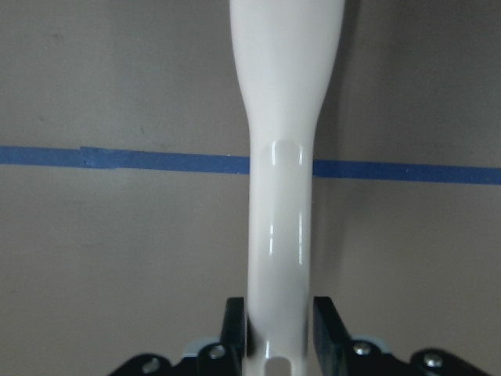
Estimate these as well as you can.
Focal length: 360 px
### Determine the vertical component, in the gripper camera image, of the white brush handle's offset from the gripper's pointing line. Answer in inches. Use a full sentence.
In the eye-in-hand camera, the up/down gap between the gripper's aim and the white brush handle is 4.4 inches up.

